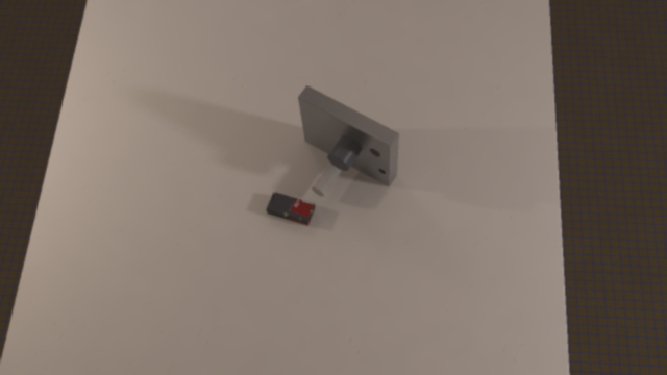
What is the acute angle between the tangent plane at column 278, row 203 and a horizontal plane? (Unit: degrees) 0 deg.
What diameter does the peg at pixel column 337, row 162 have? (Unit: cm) 3.1cm.
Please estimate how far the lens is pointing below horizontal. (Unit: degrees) 65 deg.
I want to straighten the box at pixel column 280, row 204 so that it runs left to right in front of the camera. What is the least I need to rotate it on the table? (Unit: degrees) 19 deg.
